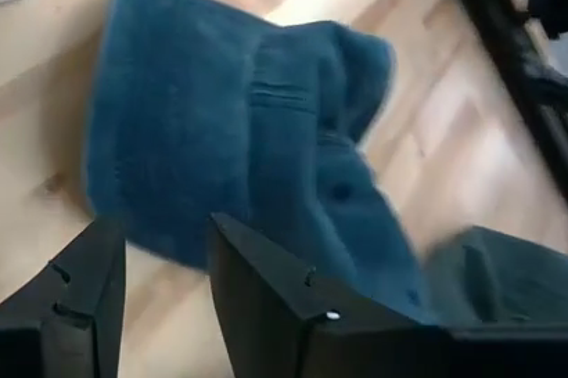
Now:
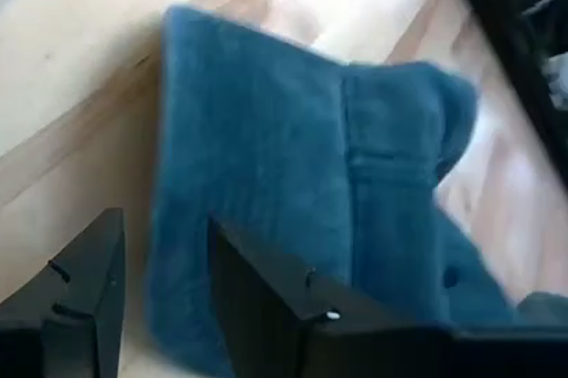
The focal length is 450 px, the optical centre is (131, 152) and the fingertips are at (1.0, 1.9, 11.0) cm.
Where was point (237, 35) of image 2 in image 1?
out of view
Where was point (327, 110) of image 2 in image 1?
[239, 52]
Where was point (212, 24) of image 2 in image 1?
out of view
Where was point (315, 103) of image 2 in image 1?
[229, 46]
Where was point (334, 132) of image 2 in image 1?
[242, 68]
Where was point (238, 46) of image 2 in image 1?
[172, 3]
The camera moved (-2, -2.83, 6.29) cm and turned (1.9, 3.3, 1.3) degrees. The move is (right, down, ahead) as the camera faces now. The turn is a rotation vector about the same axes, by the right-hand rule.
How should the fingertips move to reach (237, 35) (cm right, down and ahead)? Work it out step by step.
In image 1: out of view, so can't triangulate
Depth by eye ≈ 15.6 cm
Right of the camera = (x - centre x) × depth / focal length = (237 - 131) × 15.6 / 450 = 3.7 cm
Down from the camera = (y - centre y) × depth / focal length = (35 - 152) × 15.6 / 450 = -4.1 cm
Offset = (right, down, depth) - fingertips = (3.7, -4.1, 15.6) - (1.0, 1.9, 11.0) = (2.7, -6.0, 4.6) cm
Between the fingers? no
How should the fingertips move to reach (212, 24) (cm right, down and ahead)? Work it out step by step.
In image 1: out of view, so can't triangulate
Depth by eye ≈ 15.6 cm
Right of the camera = (x - centre x) × depth / focal length = (212 - 131) × 15.6 / 450 = 2.8 cm
Down from the camera = (y - centre y) × depth / focal length = (24 - 152) × 15.6 / 450 = -4.4 cm
Offset = (right, down, depth) - fingertips = (2.8, -4.4, 15.6) - (1.0, 1.9, 11.0) = (1.8, -6.3, 4.6) cm
Between the fingers? no
